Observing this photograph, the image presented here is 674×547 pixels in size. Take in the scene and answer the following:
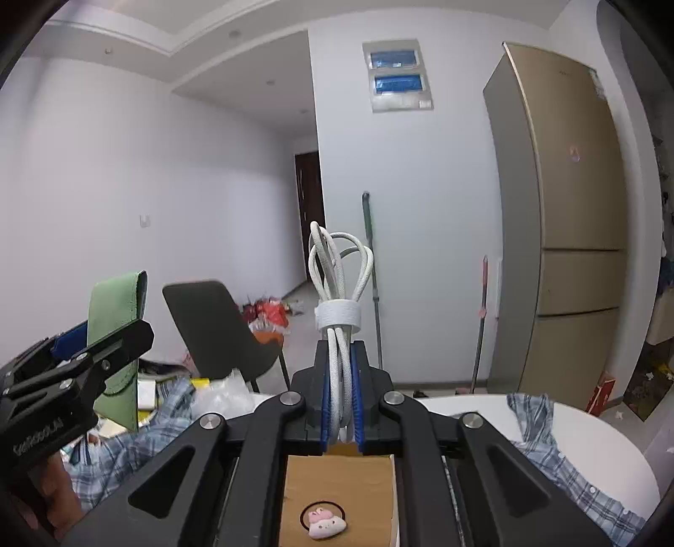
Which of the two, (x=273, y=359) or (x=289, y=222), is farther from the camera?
(x=289, y=222)

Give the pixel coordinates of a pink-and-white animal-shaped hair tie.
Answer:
(322, 522)

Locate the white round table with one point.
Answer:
(611, 459)

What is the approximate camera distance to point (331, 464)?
321 mm

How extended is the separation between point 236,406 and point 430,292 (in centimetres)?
112.9

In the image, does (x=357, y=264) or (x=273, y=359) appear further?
(x=357, y=264)

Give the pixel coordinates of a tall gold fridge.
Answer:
(564, 223)

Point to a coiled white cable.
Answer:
(337, 290)

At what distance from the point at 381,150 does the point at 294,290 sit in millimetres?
3009

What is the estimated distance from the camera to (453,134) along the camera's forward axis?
1.068 m

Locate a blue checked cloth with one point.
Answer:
(543, 438)

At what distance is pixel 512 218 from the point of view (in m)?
0.956

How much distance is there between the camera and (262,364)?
114.7 centimetres

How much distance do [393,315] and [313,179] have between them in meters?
3.187

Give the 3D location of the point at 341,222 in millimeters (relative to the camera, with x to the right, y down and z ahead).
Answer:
(33, -310, 1343)

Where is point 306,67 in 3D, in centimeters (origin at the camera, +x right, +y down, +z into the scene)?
(-24.4, -181.5, 164.0)

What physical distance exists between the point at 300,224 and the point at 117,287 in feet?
13.723

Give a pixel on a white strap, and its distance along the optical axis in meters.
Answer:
[338, 317], 0.115 meters

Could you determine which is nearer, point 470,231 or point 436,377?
point 470,231

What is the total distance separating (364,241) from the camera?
4.362ft

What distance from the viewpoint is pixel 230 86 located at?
1.713 metres

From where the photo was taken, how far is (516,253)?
0.949 m

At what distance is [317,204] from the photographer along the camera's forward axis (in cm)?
400.2
